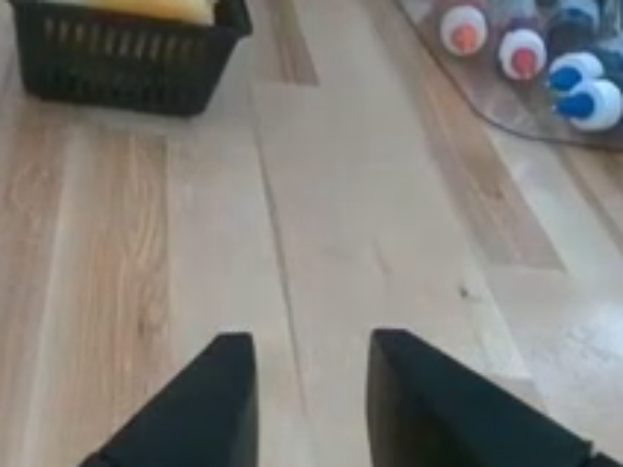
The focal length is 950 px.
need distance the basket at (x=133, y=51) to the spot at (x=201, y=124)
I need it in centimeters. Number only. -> 5.3
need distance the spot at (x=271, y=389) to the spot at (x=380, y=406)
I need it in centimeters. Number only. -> 22.5
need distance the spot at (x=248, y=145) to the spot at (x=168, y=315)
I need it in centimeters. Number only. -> 14.2
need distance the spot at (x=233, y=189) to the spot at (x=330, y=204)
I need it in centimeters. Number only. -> 4.5
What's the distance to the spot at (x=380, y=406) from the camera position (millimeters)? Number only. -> 99
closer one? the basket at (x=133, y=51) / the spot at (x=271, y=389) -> spot at (x=271, y=389)
